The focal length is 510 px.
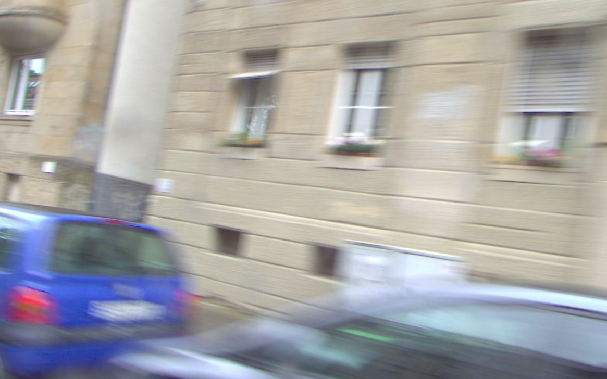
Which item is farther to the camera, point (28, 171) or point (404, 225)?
point (28, 171)

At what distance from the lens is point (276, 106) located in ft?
28.6

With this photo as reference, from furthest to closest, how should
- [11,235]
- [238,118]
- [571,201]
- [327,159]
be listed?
1. [238,118]
2. [327,159]
3. [571,201]
4. [11,235]

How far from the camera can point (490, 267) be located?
19.6 feet

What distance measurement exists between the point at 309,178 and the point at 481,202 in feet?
9.17

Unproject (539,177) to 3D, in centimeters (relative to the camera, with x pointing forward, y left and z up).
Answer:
(588, -281, 14)

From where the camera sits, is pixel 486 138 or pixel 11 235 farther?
pixel 486 138

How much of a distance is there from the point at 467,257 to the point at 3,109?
13365 millimetres

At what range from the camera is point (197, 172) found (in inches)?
376

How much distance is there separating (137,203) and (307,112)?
6.78 metres

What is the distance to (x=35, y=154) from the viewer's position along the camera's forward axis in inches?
521

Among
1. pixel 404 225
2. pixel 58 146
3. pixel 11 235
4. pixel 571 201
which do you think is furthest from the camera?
pixel 58 146

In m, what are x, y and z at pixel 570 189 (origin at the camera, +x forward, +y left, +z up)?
(5.62, -3.07, 0.02)

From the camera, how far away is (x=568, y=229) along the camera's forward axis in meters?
5.55

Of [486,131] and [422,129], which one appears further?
[422,129]

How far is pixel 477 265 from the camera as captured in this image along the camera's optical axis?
19.9 feet

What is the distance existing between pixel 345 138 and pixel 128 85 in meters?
7.45

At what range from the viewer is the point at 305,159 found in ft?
26.7

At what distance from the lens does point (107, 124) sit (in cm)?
1282

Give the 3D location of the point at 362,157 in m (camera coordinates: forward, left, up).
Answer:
(7.46, -0.86, 0.44)

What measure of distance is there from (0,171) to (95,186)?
3104mm

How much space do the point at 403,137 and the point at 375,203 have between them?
37.8 inches

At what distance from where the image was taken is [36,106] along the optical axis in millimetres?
13525
